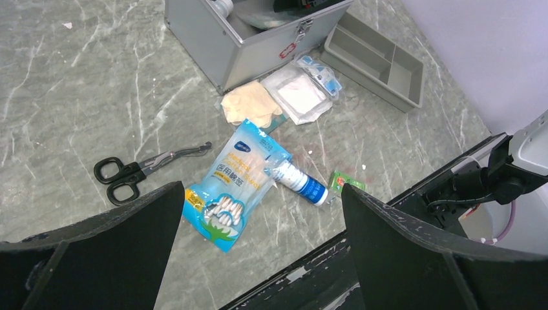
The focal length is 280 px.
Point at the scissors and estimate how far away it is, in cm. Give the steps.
Position in the image: (134, 171)
Endpoints: (107, 183), (210, 143)
Span in pixels = √((210 - 107)² + (183 - 143)²) = 110 px
True span ≈ 13.7 cm
Depth = focal length · true span / span in pixels = 280 · 13.7 / 110 = 34.9 cm
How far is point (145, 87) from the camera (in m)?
0.396
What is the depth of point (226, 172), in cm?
37.5
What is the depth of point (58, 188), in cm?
31.4
